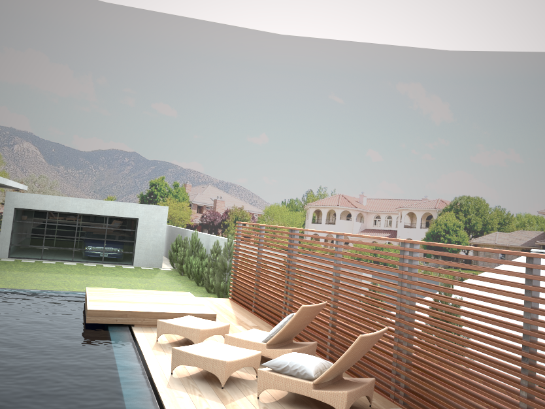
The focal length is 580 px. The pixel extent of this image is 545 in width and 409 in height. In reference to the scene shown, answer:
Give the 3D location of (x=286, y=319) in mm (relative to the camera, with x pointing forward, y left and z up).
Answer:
(7328, -176, -1435)

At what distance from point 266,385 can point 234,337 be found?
1.65 metres

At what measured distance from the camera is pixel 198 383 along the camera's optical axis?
641cm

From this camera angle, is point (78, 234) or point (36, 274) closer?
point (36, 274)

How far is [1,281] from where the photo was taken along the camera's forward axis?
17.3 meters

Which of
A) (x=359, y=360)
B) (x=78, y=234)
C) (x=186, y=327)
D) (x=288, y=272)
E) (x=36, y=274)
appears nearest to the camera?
(x=359, y=360)

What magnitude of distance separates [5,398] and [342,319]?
159 inches

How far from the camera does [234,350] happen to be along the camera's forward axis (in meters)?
6.88

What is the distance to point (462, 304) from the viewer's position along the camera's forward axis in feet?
17.5

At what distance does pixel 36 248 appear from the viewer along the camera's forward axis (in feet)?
81.6

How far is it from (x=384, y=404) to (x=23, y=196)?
71.8ft

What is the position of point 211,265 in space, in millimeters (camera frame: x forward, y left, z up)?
(18812, 1967, -1959)

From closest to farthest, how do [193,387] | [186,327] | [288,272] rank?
[193,387] < [186,327] < [288,272]

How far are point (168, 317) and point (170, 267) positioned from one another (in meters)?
17.9

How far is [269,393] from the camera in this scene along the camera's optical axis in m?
6.26

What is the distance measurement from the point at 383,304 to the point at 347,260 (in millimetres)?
991

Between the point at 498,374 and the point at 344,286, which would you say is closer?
the point at 498,374

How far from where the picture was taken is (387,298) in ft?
22.0

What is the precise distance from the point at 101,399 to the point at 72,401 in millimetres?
262

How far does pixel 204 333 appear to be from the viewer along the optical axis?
314 inches

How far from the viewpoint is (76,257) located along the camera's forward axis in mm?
25387

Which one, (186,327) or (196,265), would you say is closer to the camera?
(186,327)

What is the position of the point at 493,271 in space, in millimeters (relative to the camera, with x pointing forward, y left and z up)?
(4962, -1889, -570)
